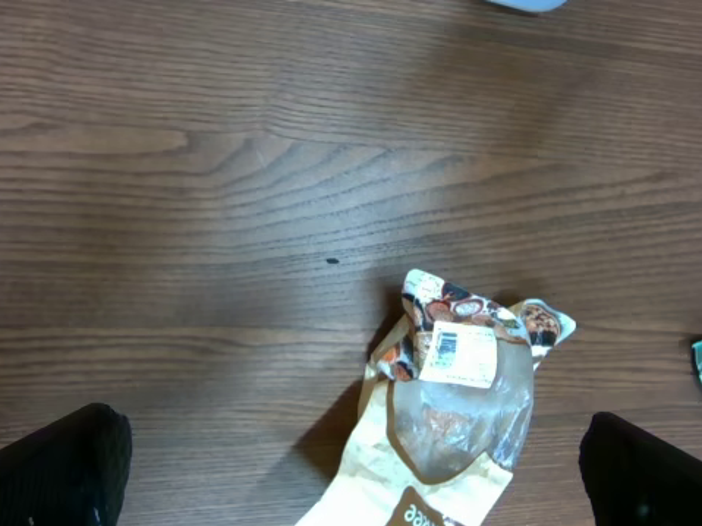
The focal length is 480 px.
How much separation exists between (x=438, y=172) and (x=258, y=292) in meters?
0.15

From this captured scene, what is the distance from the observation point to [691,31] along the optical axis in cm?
37.9

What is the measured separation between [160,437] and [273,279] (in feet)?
0.41

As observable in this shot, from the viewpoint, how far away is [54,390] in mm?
286

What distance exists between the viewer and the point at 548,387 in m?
0.36

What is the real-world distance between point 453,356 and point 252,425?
0.14 meters

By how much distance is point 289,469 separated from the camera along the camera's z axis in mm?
321

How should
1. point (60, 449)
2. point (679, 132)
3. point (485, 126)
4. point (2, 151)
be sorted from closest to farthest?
1. point (60, 449)
2. point (2, 151)
3. point (485, 126)
4. point (679, 132)

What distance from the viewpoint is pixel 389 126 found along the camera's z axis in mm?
326

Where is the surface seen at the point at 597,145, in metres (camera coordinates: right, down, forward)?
(0.189, -0.090, 0.364)

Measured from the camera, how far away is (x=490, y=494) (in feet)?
1.02

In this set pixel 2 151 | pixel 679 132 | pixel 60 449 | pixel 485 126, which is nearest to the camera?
pixel 60 449

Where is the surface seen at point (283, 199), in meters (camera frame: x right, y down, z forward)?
(-0.044, -0.041, 0.312)

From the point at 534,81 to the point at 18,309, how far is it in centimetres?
37.6

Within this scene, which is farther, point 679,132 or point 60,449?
point 679,132

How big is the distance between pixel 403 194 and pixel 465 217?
4.9 centimetres

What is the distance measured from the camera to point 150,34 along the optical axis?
11.40 inches

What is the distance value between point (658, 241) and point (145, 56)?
399 mm

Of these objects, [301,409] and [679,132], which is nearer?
[301,409]

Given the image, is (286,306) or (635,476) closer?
(635,476)

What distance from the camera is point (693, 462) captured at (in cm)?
7.1

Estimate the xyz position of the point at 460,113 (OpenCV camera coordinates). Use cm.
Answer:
(7.8, -10.6, 33.7)

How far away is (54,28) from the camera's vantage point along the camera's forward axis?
278 millimetres
